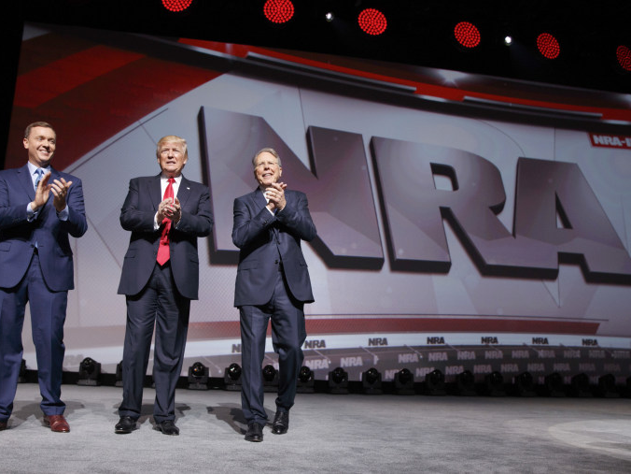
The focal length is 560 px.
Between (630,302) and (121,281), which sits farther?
(630,302)

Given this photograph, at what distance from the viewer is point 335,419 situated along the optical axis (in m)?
3.63

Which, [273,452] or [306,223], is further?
[306,223]

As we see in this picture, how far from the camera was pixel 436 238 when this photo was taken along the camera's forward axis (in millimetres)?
5772

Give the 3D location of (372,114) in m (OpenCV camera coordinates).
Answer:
(0.59, -1.26, 5.77)

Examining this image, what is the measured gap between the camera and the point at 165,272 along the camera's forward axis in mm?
2962

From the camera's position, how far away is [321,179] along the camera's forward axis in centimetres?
556

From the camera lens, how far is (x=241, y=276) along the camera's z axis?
3.03 m

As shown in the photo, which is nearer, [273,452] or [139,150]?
[273,452]

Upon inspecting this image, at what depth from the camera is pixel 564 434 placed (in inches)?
133

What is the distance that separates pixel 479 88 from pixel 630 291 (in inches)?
109

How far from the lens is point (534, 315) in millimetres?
5840

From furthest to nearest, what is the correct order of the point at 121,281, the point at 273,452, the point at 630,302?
the point at 630,302, the point at 121,281, the point at 273,452

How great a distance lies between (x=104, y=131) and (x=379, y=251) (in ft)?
9.37

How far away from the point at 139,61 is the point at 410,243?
318cm

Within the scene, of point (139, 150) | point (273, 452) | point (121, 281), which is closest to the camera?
point (273, 452)

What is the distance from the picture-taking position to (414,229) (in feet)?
18.8

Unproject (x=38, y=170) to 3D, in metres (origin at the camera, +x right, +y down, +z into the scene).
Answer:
(-1.48, -0.35, 2.96)

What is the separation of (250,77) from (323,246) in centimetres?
180

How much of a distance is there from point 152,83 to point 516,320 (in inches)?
170

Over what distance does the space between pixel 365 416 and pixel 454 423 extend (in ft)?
1.94

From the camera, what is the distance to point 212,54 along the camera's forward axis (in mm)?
5382

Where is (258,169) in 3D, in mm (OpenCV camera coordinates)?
(-314, -368, 3048)
